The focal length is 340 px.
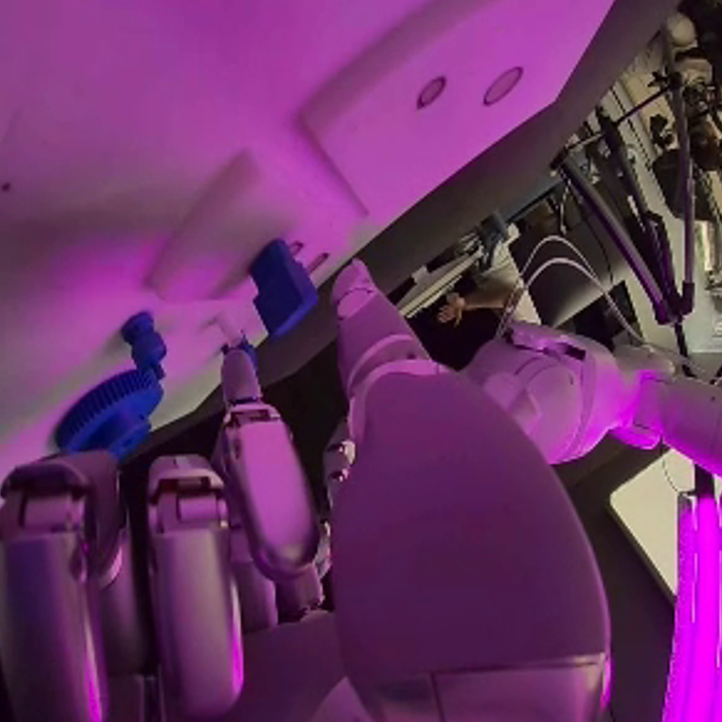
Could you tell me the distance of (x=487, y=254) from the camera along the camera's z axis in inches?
58.08

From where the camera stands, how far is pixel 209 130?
71 millimetres

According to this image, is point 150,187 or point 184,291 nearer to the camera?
point 150,187

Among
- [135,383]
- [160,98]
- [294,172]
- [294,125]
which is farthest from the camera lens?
[135,383]

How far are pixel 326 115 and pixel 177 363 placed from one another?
0.477 ft

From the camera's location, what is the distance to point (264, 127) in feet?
0.28

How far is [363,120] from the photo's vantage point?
0.10m

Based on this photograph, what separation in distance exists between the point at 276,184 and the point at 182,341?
0.10 metres

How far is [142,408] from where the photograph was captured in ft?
0.49

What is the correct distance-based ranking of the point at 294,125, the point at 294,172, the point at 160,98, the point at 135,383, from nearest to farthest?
the point at 160,98
the point at 294,125
the point at 294,172
the point at 135,383

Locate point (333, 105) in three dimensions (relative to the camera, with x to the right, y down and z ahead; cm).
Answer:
(-0.7, -6.1, 9.1)

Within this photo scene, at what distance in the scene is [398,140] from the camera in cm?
12.7

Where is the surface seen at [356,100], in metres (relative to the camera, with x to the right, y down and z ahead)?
(0.000, -0.063, 0.091)

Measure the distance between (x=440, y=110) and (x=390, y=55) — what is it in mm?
46

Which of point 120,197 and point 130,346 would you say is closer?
point 120,197

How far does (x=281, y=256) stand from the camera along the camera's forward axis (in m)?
0.13

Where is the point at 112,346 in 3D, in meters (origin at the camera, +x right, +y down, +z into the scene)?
(-0.098, -0.008, 0.111)

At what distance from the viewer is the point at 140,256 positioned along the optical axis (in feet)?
0.29

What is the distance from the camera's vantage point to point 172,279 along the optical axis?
0.330 ft

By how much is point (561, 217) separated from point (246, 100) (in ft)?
5.14

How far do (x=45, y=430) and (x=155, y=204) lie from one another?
110 millimetres
